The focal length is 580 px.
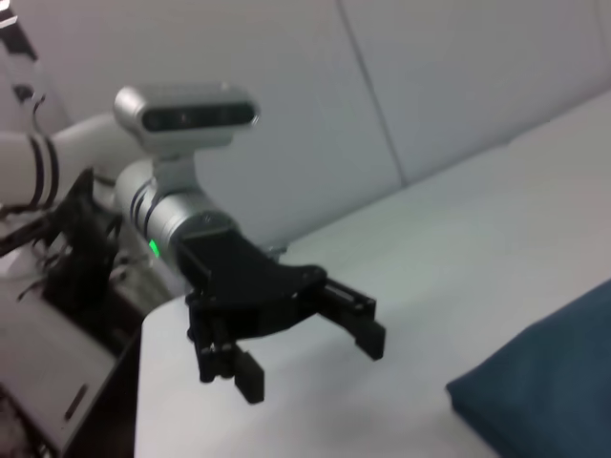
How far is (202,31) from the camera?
0.753 metres

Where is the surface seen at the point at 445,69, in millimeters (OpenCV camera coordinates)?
(196, -237, 847)

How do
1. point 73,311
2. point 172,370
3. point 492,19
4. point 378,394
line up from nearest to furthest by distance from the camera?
1. point 378,394
2. point 172,370
3. point 492,19
4. point 73,311

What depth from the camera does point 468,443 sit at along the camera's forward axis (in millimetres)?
367

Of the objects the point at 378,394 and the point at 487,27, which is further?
the point at 487,27

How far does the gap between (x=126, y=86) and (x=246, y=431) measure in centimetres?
48.9

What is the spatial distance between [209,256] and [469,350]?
213mm

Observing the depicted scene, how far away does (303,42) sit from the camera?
2.583ft

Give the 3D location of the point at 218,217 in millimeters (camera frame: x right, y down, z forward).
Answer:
(-70, -11, 438)

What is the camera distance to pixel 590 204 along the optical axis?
1.924ft

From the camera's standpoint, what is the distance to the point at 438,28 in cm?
82.7

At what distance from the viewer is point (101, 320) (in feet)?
6.174

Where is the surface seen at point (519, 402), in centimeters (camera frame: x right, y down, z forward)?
(13.6, 11.1, 38.0)

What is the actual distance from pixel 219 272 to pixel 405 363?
7.15 inches

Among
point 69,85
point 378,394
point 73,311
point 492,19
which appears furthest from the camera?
point 73,311

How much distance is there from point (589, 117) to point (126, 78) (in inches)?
24.85

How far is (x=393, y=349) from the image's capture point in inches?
19.29

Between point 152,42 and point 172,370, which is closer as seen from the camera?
point 172,370

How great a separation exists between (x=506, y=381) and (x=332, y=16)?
22.15 inches

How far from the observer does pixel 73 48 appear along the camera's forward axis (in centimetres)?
72.4

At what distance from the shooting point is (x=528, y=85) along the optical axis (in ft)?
2.906

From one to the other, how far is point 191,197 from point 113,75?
37.7cm

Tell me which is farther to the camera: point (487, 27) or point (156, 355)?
point (487, 27)
